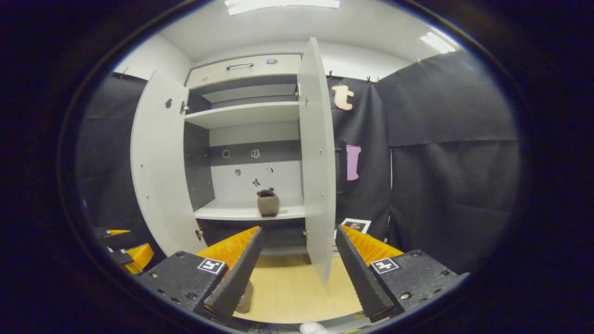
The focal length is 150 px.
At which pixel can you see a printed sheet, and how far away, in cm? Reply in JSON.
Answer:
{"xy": [356, 225], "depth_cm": 76.6}

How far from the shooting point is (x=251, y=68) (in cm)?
44.2

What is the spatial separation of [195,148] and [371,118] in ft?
4.266

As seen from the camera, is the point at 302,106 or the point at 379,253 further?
the point at 302,106

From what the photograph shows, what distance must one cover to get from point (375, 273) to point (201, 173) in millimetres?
761

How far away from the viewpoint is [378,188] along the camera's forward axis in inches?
44.60

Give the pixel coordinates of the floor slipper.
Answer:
[244, 297]

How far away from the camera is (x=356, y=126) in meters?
1.097

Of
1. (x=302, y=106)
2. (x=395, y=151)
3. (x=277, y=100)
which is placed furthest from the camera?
(x=395, y=151)

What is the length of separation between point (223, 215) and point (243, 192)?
0.901 feet

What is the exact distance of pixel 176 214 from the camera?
36.3 centimetres

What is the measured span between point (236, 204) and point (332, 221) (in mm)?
544

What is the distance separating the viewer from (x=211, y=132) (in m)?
0.728

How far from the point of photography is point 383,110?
3.516 feet

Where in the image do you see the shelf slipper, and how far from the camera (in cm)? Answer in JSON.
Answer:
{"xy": [268, 202], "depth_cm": 50.6}

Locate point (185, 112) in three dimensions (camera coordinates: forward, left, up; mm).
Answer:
(426, 448, 265)

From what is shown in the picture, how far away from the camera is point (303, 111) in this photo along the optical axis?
1.403 ft

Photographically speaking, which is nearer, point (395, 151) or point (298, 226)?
point (298, 226)

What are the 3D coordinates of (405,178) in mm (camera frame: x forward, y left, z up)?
(959, -871, -67)

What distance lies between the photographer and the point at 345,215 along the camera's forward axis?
1.154 meters
